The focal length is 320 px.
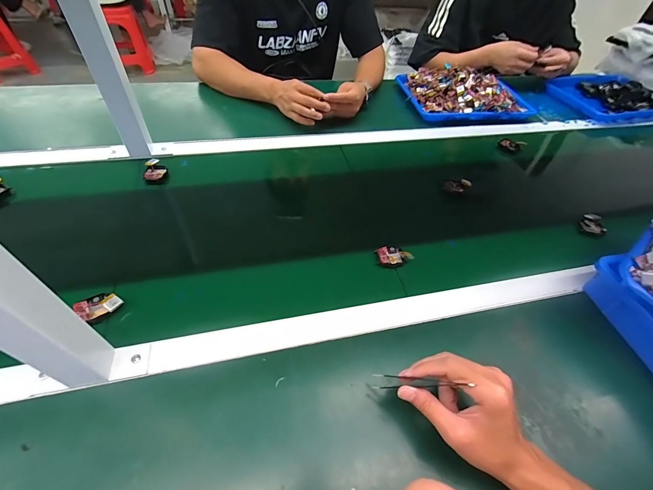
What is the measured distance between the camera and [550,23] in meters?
1.064

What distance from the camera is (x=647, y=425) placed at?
1.270 ft

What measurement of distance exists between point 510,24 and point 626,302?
40.97 inches

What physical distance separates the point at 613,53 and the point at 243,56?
4.021 feet

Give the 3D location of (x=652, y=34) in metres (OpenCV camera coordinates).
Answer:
(1.043, -0.675, 1.013)

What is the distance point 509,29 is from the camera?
3.476 ft

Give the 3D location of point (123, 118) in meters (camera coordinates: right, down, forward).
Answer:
(-0.360, -0.224, 0.561)

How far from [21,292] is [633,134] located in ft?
4.695

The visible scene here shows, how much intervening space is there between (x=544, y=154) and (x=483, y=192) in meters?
0.934

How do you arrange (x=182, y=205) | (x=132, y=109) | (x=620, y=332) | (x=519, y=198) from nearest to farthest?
(x=620, y=332) < (x=132, y=109) < (x=182, y=205) < (x=519, y=198)

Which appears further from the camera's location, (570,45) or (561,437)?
(570,45)

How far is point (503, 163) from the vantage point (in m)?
1.153

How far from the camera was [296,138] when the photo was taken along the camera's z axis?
27.78 inches

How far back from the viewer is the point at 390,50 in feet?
6.860

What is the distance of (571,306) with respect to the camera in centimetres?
48.1

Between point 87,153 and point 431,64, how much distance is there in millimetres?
1020

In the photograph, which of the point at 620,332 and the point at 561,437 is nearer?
the point at 561,437

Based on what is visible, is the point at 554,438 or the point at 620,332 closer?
the point at 554,438

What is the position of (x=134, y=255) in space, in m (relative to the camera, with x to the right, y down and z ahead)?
(-0.494, 0.027, 0.814)

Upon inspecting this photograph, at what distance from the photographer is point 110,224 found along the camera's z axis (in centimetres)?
73.6

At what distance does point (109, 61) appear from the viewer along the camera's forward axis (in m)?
0.500

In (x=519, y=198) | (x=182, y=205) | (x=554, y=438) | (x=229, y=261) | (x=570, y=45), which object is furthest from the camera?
(x=519, y=198)

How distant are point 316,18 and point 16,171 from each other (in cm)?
77.5
